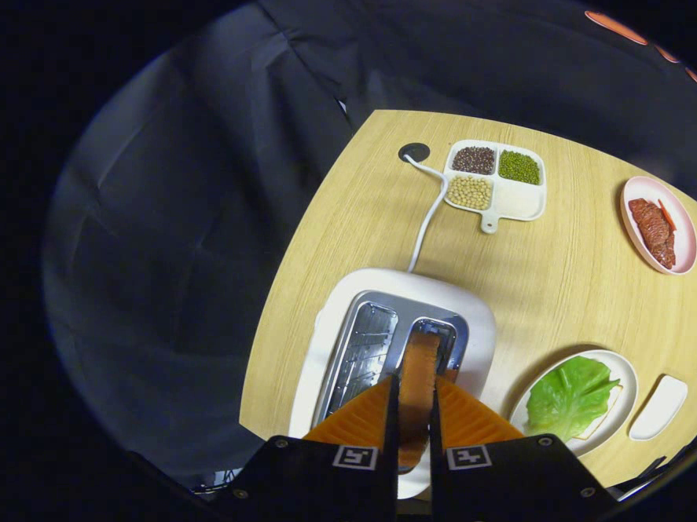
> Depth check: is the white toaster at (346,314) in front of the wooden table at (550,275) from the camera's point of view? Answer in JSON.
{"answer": true}
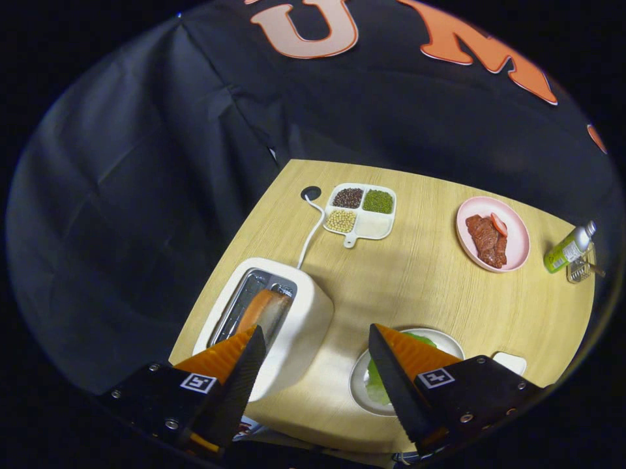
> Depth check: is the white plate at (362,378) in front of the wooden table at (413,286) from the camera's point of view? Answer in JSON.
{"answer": true}
